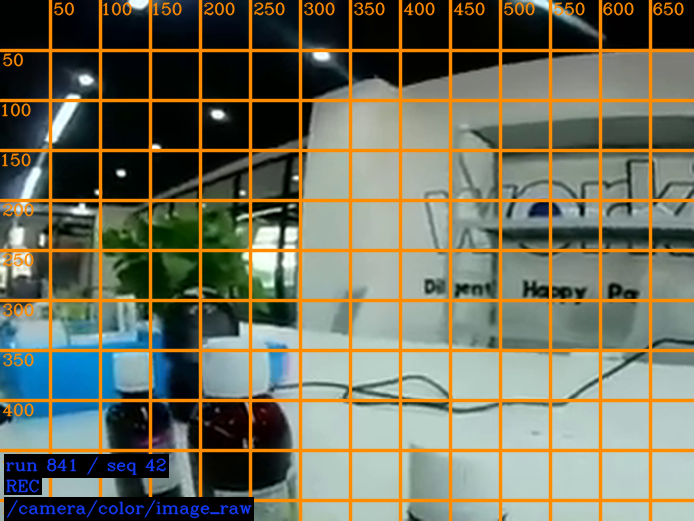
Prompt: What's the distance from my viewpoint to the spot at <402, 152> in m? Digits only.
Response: 3.30

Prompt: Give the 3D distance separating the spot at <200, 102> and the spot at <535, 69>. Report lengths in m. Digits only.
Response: 3.24

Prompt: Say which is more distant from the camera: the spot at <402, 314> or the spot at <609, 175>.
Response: spot at <402, 314>

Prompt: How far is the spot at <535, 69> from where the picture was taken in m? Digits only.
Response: 2.64

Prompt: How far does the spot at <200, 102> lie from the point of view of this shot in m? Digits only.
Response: 4.26

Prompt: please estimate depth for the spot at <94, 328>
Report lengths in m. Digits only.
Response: 0.56

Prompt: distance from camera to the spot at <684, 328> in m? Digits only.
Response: 1.29

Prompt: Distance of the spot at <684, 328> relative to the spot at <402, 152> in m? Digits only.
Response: 2.44

